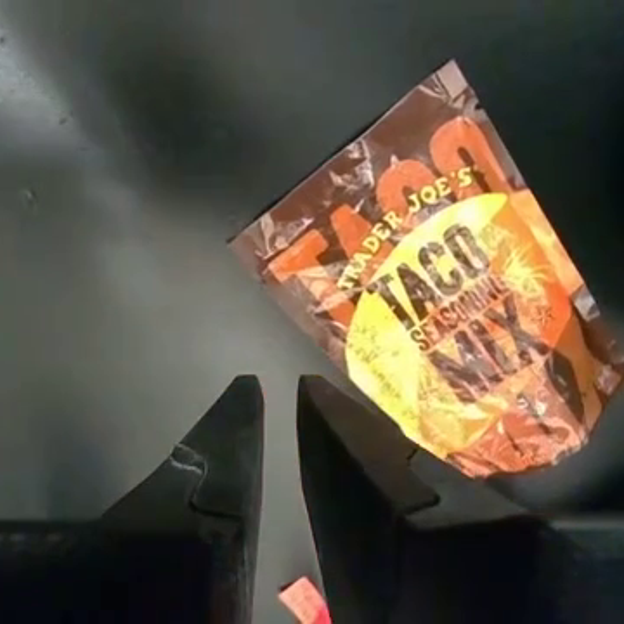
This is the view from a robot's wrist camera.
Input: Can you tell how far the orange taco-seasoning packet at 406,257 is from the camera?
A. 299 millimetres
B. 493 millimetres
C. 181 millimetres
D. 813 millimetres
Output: C.
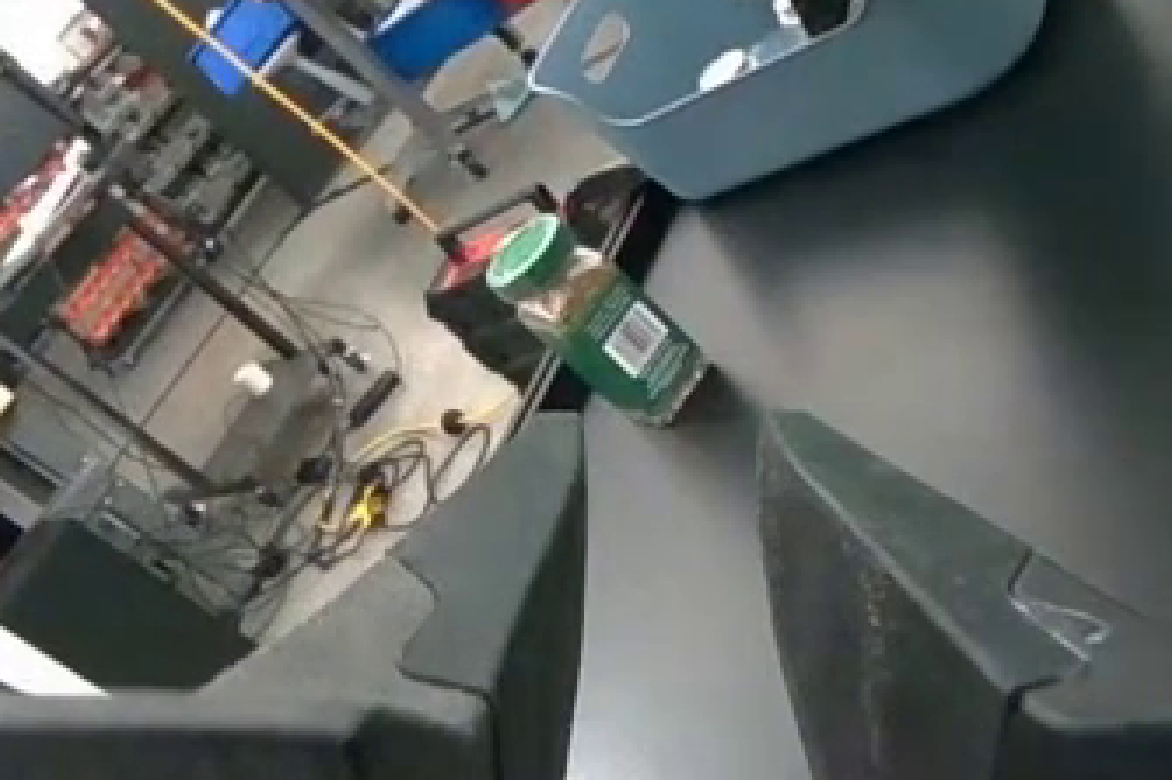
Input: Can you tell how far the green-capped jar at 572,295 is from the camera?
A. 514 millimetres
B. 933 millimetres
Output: A.
